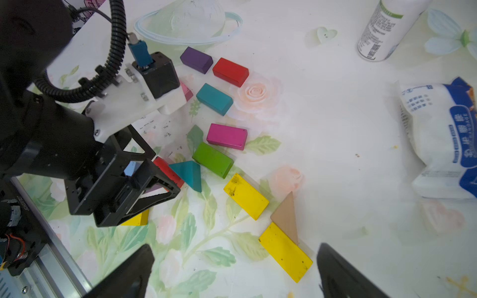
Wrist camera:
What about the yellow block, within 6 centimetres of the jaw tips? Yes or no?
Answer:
no
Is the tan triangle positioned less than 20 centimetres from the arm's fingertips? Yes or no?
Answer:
yes
